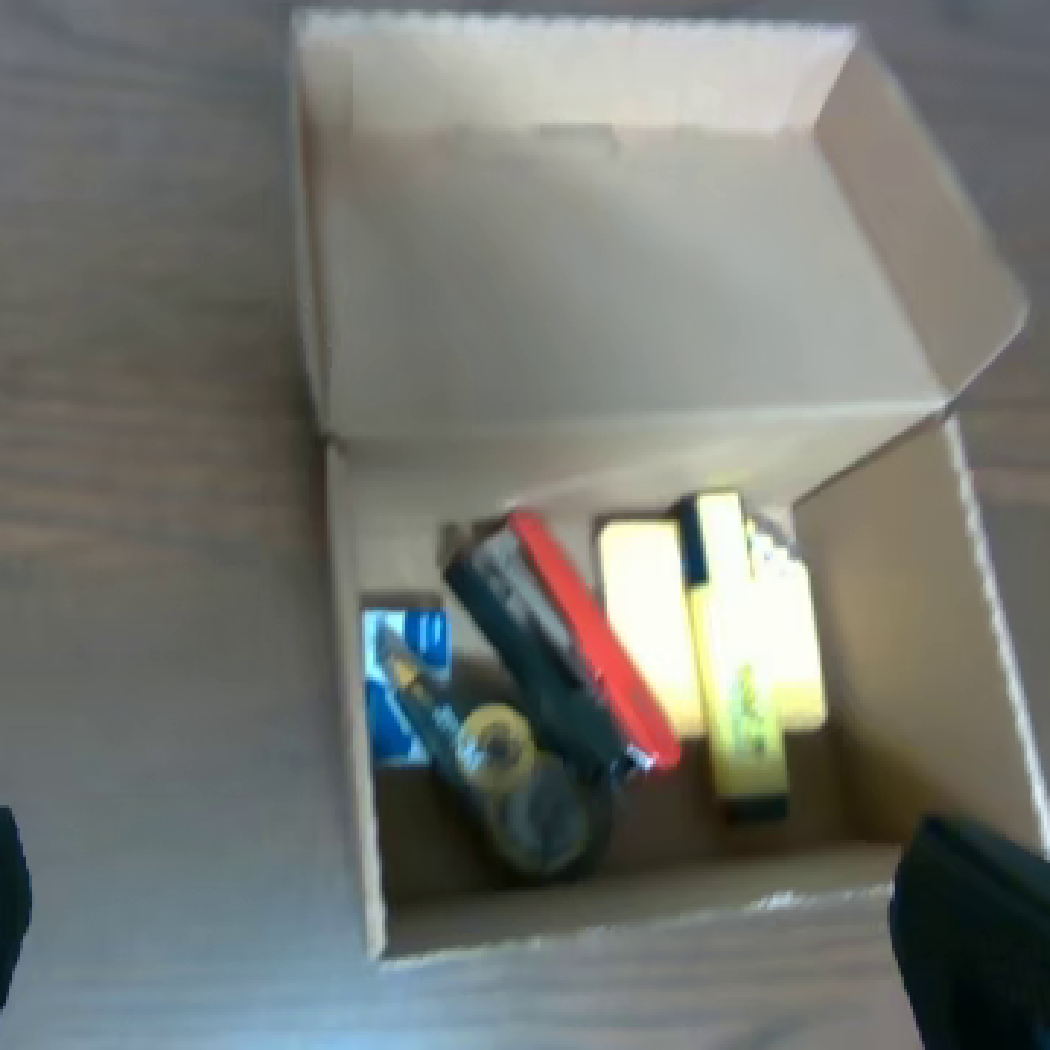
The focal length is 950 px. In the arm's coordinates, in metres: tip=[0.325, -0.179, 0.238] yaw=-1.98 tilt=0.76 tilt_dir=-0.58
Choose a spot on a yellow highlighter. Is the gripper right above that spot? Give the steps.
Yellow highlighter: pixel (716, 549)
Going straight down, the gripper lands at: (351, 829)
Error right in the image: about 0.130 m
Error up in the image: about 0.095 m
Image right, in the arm's axes = (cos(yaw), sin(yaw)) = (cos(-1.98), sin(-1.98)) = (-0.398, -0.917)
Image up, in the arm's axes = (-sin(yaw), cos(yaw)) = (0.917, -0.398)
Move = error right * image right + error up * image up = 0.130 * (-0.398, -0.917) + 0.095 * (0.917, -0.398) = (0.035, -0.157) m
Target = tip + move = (0.325, -0.179) + (0.035, -0.157) = (0.360, -0.336) m
Length of the move = sqrt(0.035^2 + (-0.157)^2) = 0.161 m
Lined up (within 0.02 m)? 0.161 >= 0.02, so no
